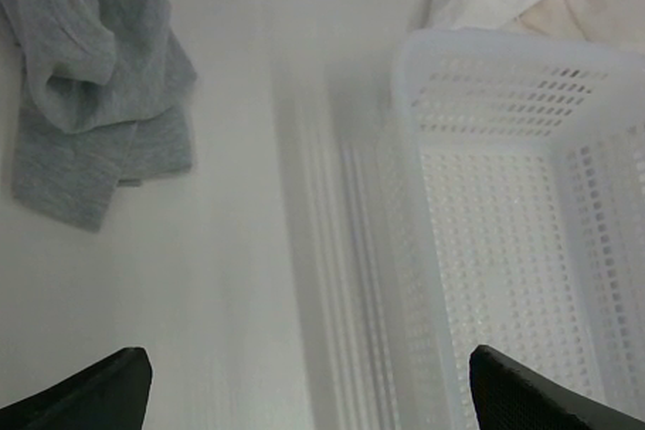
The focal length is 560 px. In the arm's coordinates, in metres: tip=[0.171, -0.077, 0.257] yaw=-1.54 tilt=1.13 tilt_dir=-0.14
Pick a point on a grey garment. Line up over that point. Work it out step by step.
Grey garment: at (109, 71)
Spot straight below the gripper: (183, 396)
Error right in the image ~ -0.063 m
Error up in the image ~ 0.169 m
Image right, in the arm's axes = (cos(yaw), sin(yaw)) = (cos(-1.54), sin(-1.54)) = (0.031, -1.000)
Image up, in the arm's axes = (-sin(yaw), cos(yaw)) = (1.000, 0.031)
Move = error right * image right + error up * image up = -0.063 * (0.031, -1.000) + 0.169 * (1.000, 0.031) = (0.167, 0.068) m
Goal = tip + move = (0.171, -0.077) + (0.167, 0.068) = (0.338, -0.009) m
Distance to move = sqrt(0.167**2 + 0.068**2) = 0.180 m
Lined up to begin with (within 0.02 m)? 0.180 >= 0.02, so no
